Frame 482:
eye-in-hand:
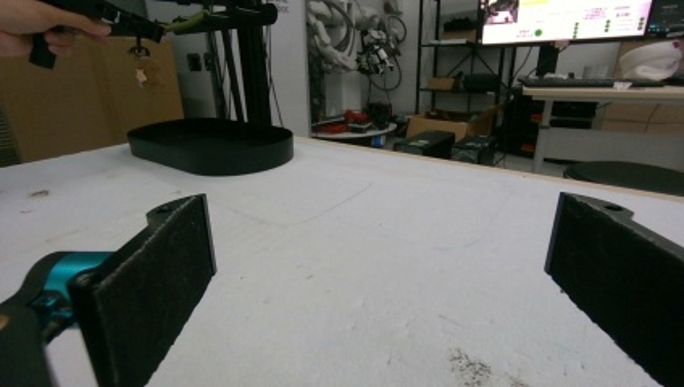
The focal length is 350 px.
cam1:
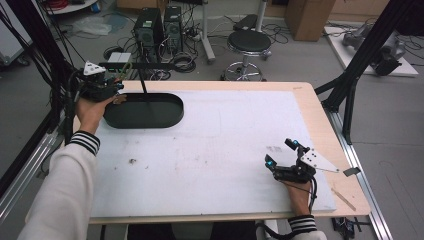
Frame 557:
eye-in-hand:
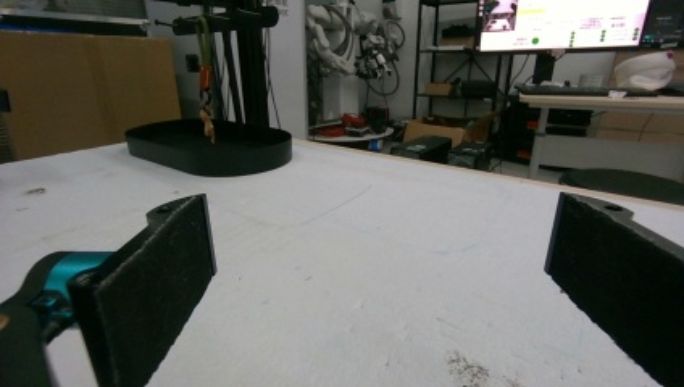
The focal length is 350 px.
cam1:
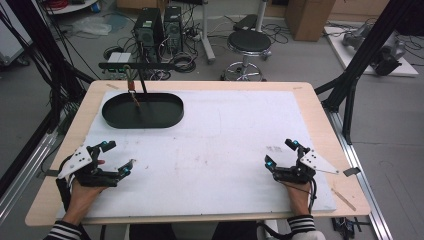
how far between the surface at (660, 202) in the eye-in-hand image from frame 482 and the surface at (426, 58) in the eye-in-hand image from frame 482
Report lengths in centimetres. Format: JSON {"estimate_cm": 317.0}
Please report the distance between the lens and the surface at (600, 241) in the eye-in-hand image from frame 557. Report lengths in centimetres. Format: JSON {"estimate_cm": 7.7}
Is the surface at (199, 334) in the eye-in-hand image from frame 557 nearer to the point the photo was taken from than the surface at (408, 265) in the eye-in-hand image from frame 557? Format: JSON {"estimate": true}
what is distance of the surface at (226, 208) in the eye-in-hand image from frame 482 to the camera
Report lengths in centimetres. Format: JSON {"estimate_cm": 33.4}
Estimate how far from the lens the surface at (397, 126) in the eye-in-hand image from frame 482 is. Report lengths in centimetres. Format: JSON {"estimate_cm": 321.9}
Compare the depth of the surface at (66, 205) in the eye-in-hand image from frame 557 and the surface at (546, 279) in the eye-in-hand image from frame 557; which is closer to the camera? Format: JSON {"estimate": "surface at (546, 279) in the eye-in-hand image from frame 557"}
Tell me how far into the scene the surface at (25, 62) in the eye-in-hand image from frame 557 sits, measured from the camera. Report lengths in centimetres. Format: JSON {"estimate_cm": 136.8}
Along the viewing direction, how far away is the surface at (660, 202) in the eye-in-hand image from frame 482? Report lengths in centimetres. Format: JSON {"estimate_cm": 31.3}
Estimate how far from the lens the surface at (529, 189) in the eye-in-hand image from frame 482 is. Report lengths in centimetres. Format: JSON {"estimate_cm": 35.0}
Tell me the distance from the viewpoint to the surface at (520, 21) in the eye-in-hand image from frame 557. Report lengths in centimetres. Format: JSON {"estimate_cm": 145.0}
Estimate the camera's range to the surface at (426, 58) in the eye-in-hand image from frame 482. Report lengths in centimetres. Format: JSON {"estimate_cm": 319.2}
